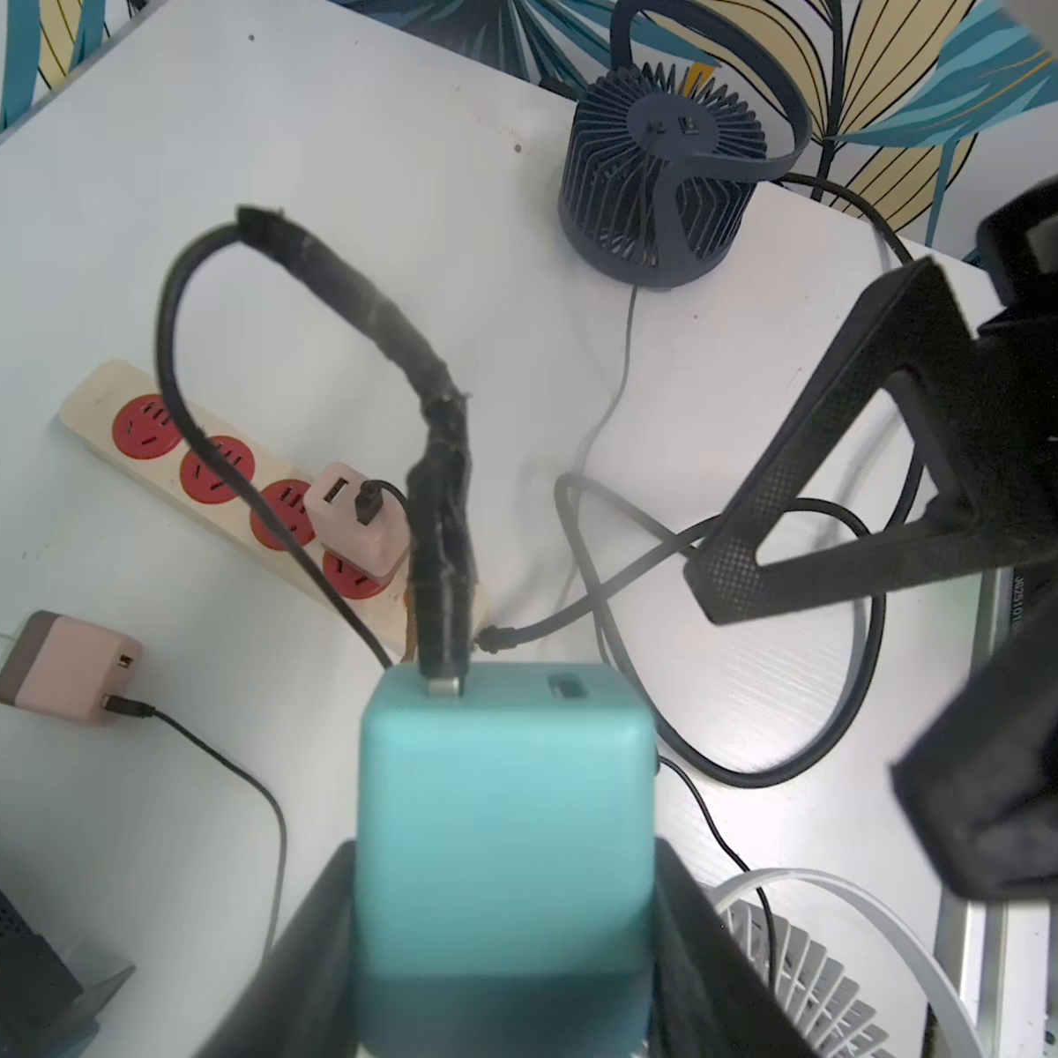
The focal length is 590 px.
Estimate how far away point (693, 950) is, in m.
0.07
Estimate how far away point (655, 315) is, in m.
0.41
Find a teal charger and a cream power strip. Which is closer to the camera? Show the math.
Teal charger: at (504, 831), depth: about 7.6 cm
Cream power strip: at (116, 413), depth: about 31.7 cm
Comparison: 7.6 < 31.7
Closer to the camera: teal charger
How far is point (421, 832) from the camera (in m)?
0.07
